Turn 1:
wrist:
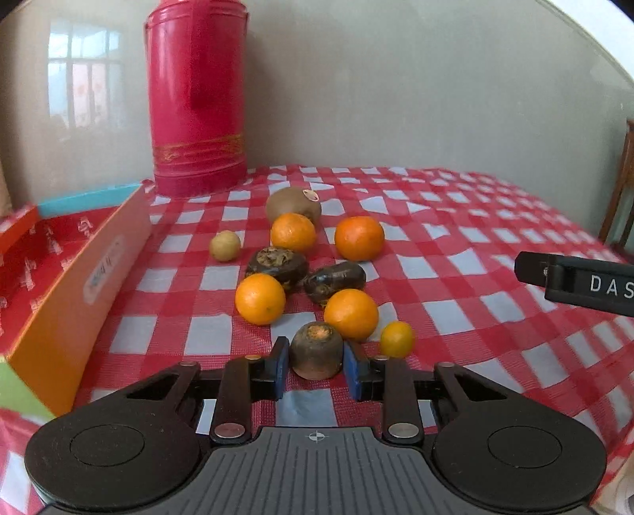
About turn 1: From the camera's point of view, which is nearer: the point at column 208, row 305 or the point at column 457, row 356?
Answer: the point at column 457, row 356
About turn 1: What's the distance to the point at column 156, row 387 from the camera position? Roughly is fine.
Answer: 8 cm
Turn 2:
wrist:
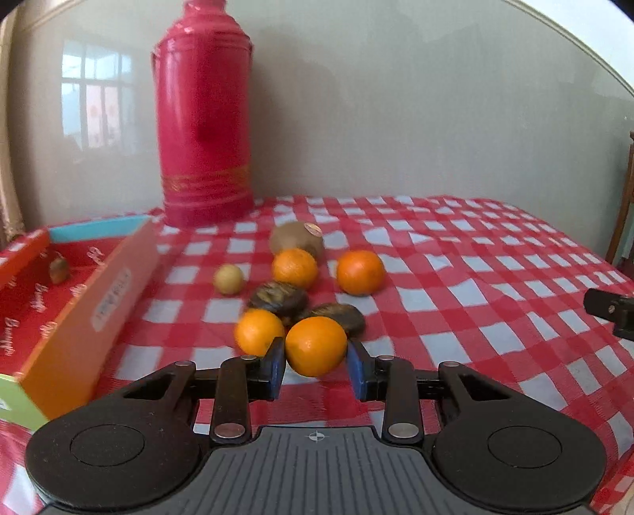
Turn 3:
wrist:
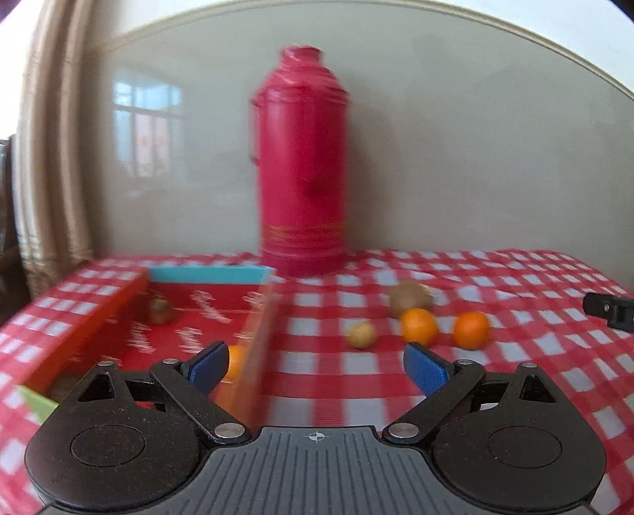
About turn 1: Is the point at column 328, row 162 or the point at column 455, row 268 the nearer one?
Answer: the point at column 455, row 268
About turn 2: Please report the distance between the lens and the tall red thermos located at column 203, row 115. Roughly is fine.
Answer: 31 cm
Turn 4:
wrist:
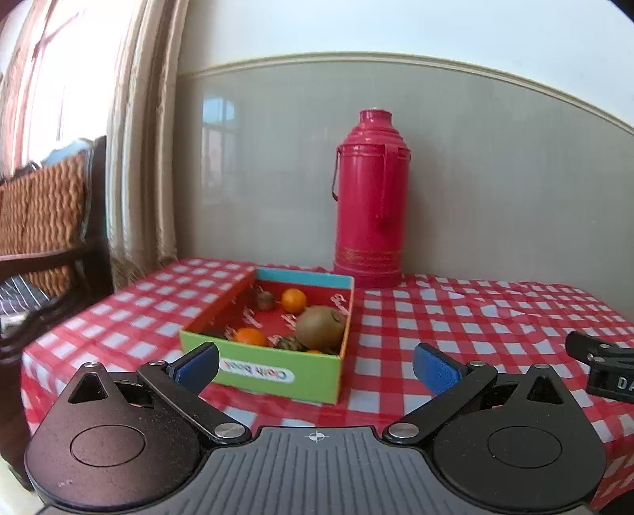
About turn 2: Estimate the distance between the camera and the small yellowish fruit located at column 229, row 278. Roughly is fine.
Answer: 24 cm
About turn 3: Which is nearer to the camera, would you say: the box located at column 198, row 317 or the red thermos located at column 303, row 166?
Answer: the box
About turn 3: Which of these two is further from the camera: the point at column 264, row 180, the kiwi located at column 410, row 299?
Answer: the point at column 264, row 180
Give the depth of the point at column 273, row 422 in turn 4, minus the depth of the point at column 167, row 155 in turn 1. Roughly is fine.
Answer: -10 cm
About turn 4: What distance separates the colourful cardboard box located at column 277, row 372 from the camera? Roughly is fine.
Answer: 26 cm
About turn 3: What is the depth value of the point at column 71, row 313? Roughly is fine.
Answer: 31 cm
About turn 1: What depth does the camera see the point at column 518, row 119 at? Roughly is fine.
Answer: 50 cm
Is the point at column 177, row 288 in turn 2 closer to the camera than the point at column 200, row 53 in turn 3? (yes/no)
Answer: yes
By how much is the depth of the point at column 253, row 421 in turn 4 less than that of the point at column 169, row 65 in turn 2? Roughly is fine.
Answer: 4 cm
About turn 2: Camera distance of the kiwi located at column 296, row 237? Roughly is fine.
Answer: 28 cm
